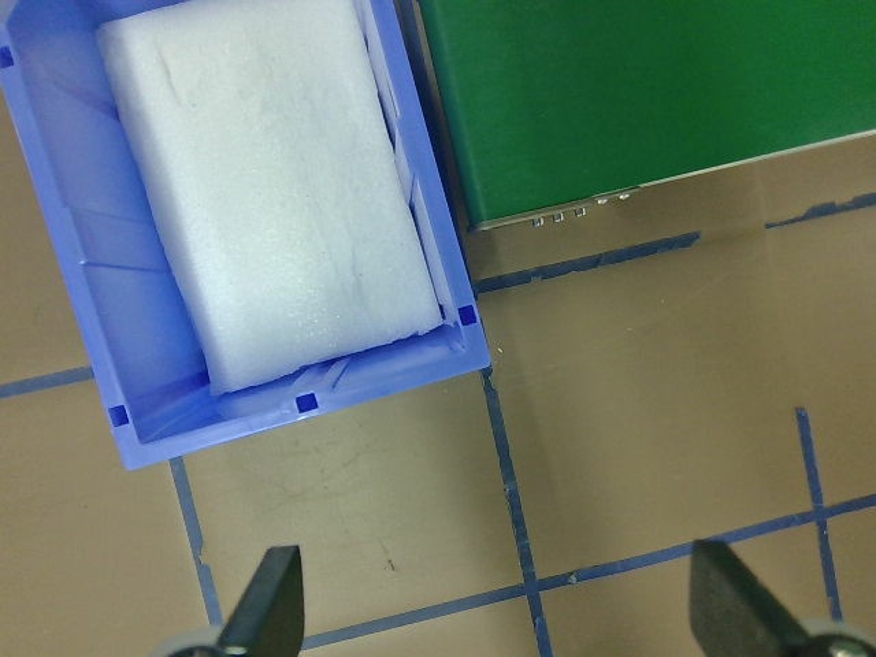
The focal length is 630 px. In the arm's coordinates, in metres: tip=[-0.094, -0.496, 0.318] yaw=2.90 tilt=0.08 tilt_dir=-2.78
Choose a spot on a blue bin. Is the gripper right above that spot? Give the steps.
Blue bin: pixel (141, 342)
Going straight down, the gripper lands at: (430, 382)
Gap right in the picture ≈ -0.170 m
Gap up in the picture ≈ 0.041 m
Picture right, in the arm's axes = (cos(yaw), sin(yaw)) = (cos(2.90), sin(2.90)) = (-0.971, 0.239)
Picture up, in the arm's axes = (-sin(yaw), cos(yaw)) = (-0.239, -0.971)
Move = gap right × picture right + gap up × picture up = -0.170 × (-0.971, 0.239) + 0.041 × (-0.239, -0.971) = (0.155, -0.080) m
New position = tip + move = (-0.094, -0.496) + (0.155, -0.080) = (0.061, -0.576) m
Distance to move = √(0.155² + (-0.080)²) = 0.174 m
Lined up (within 0.02 m)? 0.174 ≥ 0.02, so no
